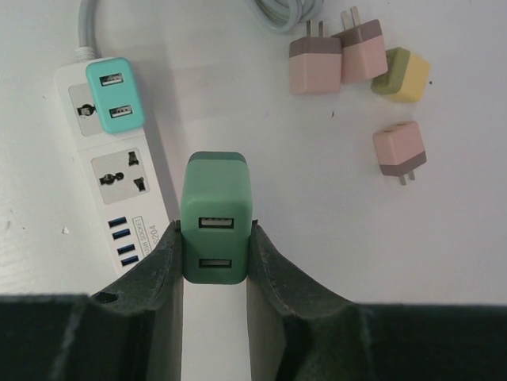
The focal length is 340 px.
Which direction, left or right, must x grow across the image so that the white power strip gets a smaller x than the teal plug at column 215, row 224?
Right
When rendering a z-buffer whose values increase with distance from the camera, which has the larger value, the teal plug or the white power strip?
The white power strip
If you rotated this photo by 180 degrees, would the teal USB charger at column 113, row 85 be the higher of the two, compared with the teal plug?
No
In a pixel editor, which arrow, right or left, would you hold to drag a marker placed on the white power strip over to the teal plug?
Right
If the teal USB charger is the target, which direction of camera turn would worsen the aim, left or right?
Right
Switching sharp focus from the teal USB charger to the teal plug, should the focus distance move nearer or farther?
Nearer
